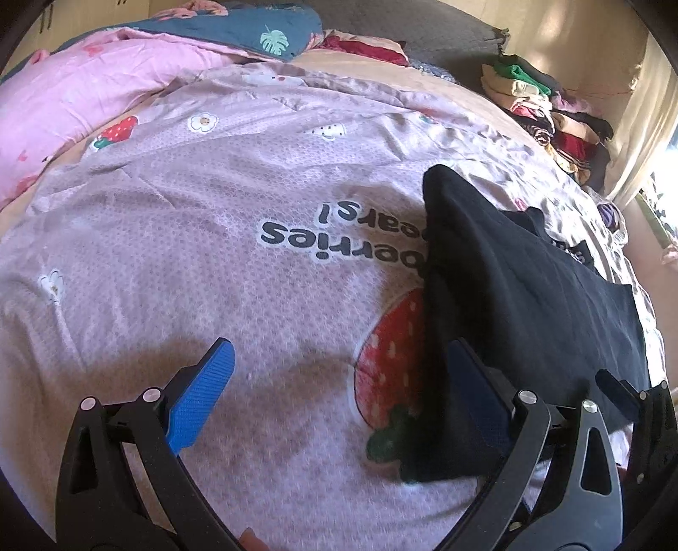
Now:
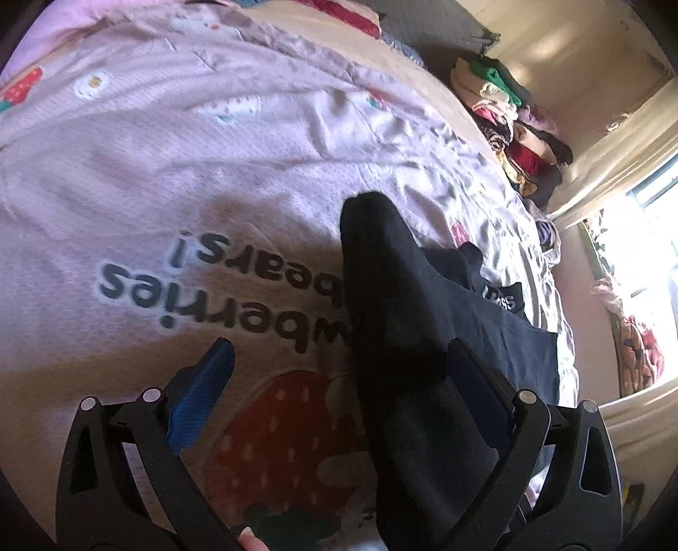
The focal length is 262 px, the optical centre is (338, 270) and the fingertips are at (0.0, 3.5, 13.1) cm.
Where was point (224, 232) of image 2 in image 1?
[354, 200]
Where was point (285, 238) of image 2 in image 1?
[394, 207]
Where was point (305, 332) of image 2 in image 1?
[422, 264]
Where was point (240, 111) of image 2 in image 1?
[333, 134]
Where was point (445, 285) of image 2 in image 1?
[514, 228]
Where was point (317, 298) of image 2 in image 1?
[425, 243]
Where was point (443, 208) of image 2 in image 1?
[504, 187]
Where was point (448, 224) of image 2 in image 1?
[511, 198]
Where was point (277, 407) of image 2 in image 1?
[412, 315]
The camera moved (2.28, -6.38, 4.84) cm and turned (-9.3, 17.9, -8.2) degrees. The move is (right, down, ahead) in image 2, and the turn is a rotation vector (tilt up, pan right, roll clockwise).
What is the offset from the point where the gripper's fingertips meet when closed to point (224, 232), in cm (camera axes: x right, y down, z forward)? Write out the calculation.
In image 1: (354, 200)
Lens distortion: small
Corrected for the turn = (354, 200) rotated by (9.3, -17.9, 8.2) degrees = (283, 146)
Parallax in y = 146 - 232 = -86 px
Pixels from centre = 146 - 270 = -124 px
Depth = (focal length × move down - pixels from centre × move ahead) / parallax = (262 × (-6.38) - (-124) × 4.84) / (-86) = (-1671.56 - (-600.16)) / (-86) = -1071.4 / (-86) = 12.5 cm
Right of the camera ≈ -5.8 cm
Down from the camera ≈ -1.9 cm
Offset = (right, down, depth) - fingertips = (-5.8, -1.9, 12.5) - (0.0, 3.5, 13.1) = (-5.8, -5.4, -0.6) cm
Would closing now pinch that exact spot? no
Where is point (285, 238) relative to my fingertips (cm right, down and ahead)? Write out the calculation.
In image 1: (394, 207)
Lens distortion: small
Corrected for the turn = (394, 207) rotated by (9.3, -17.9, 8.2) degrees = (324, 165)
Parallax in y = 165 - 238 = -73 px
Pixels from centre = 165 - 270 = -105 px
Depth = (focal length × move down - pixels from centre × move ahead) / parallax = (262 × (-6.38) - (-105) × 4.84) / (-73) = (-1671.56 - (-508.2)) / (-73) = -1163.36 / (-73) = 15.9 cm
Right of the camera = (x - centre x) × depth / focal length = (285 - 338) × 15.9 / 262 = -3.2 cm
Down from the camera = (y - centre y) × depth / focal length = (238 - 270) × 15.9 / 262 = -1.9 cm
Offset = (right, down, depth) - fingertips = (-3.2, -1.9, 15.9) - (0.0, 3.5, 13.1) = (-3.2, -5.4, 2.8) cm
Would closing now pinch that exact spot? no
